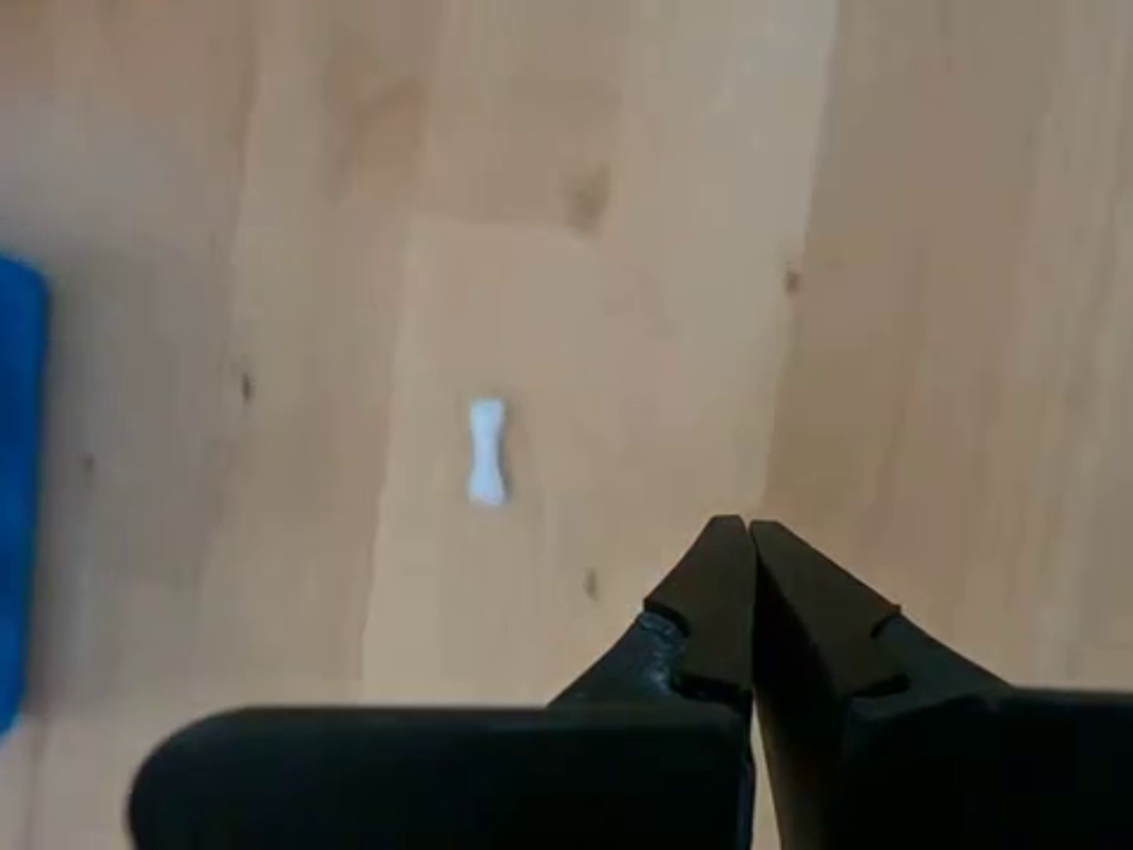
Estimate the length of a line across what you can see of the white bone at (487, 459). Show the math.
Physical size ≈ 2.5 cm
Edges: (487, 400), (487, 504)
Size in pixels = 504 - 400 = 104 px
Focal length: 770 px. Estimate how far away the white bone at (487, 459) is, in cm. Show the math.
Distance = focal length × physical size / size in pixels = 770 × 2.5 / 104 = 18.5 cm
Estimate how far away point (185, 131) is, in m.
0.191
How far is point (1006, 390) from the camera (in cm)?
16.8
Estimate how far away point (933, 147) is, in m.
0.167
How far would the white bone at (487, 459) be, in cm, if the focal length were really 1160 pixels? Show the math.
Distance = focal length × physical size / size in pixels = 1160 × 2.5 / 104 = 27.9 cm
